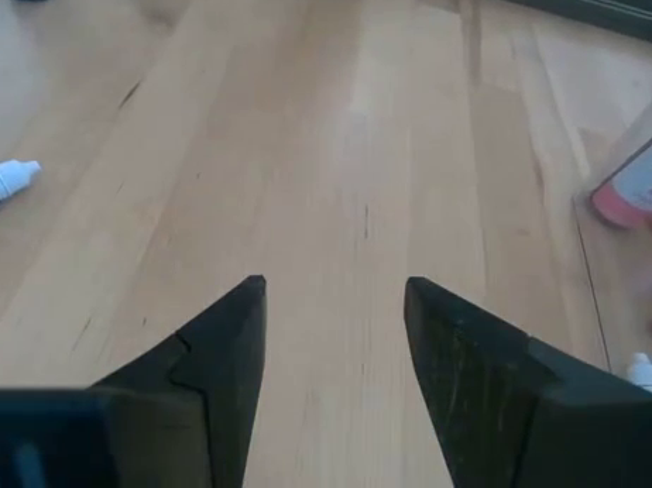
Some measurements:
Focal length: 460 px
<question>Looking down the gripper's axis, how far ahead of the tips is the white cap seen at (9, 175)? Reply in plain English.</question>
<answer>The approach depth from the fingertips to the white cap seen at (9, 175) is about 12.5 cm.</answer>
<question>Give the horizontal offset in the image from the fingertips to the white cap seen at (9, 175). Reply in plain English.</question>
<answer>The sideways correction needed to align the end effector with the white cap seen at (9, 175) is 15.1 cm left.</answer>
